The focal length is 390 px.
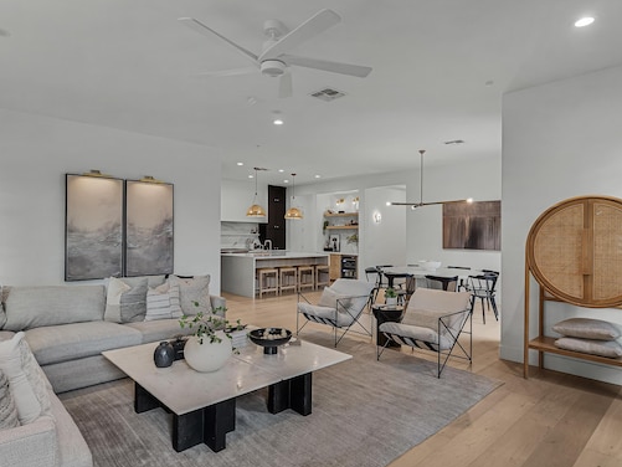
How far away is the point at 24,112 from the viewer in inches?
189

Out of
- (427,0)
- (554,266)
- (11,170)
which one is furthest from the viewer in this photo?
(11,170)

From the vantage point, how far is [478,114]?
16.7 ft

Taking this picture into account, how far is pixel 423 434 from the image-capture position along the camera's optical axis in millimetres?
2701

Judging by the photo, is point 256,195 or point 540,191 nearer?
point 540,191

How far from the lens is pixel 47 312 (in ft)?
11.8

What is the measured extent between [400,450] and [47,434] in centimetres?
198

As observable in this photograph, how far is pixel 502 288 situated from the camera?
437cm

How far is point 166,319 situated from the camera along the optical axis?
4027 mm

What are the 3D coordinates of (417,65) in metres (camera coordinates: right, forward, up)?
(0.95, 3.62, 1.51)

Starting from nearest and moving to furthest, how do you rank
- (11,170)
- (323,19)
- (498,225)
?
1. (323,19)
2. (11,170)
3. (498,225)

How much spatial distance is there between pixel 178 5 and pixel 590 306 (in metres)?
3.99

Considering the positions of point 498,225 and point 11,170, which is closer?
point 11,170

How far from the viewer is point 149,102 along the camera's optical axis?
4.53 m

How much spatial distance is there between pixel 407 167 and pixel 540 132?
182 inches

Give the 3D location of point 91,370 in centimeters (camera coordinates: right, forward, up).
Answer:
(-190, 331, -119)

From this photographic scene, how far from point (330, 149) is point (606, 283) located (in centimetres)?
463

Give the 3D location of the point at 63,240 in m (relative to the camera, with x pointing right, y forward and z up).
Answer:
(-3.30, 5.13, -0.09)

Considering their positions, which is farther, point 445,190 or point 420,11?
point 445,190

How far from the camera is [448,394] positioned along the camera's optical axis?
3367mm

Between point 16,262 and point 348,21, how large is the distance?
15.6 feet

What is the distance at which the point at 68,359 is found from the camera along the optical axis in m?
3.21

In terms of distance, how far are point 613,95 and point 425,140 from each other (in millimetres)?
2834
